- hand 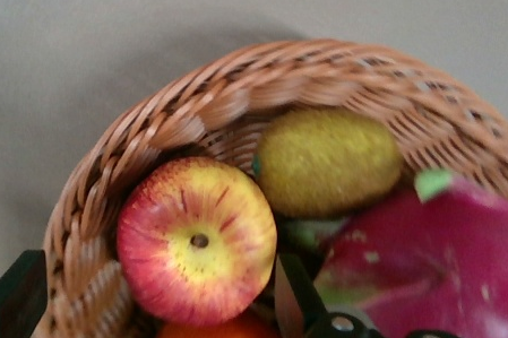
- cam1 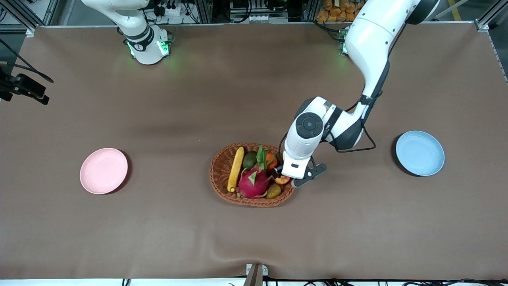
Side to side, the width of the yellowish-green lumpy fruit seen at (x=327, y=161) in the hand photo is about 2.6 inches.
